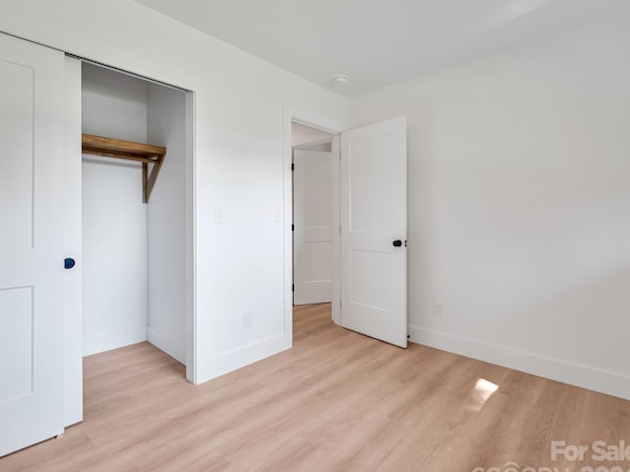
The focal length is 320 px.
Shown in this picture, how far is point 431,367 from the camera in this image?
2.48 metres

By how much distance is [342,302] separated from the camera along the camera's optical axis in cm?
345

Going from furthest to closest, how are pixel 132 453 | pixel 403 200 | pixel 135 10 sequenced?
pixel 403 200 > pixel 135 10 > pixel 132 453

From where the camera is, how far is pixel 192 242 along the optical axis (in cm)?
226

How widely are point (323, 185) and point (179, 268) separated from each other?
2520mm

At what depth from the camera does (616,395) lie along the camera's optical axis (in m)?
2.04

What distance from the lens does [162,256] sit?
2817 mm

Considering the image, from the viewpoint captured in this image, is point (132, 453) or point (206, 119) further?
point (206, 119)

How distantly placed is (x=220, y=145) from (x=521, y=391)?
268 cm

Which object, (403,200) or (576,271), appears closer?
(576,271)

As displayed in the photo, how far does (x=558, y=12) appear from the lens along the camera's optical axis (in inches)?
80.9

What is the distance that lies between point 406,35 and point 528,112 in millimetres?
1070

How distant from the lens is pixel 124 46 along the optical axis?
1916 millimetres

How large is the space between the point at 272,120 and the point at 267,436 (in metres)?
2.30

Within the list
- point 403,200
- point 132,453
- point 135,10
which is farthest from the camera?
point 403,200

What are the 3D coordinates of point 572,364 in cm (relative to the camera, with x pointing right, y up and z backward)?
(180, -90, -222)

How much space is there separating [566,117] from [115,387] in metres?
3.62

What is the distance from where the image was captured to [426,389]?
2.15 meters

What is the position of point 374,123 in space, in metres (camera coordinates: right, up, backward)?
(0.58, 1.09, -3.18)

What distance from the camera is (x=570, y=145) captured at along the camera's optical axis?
2.25m

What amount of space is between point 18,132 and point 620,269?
352cm

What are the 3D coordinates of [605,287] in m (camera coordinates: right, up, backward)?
(1.93, -0.35, -2.12)

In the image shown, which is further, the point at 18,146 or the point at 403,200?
the point at 403,200
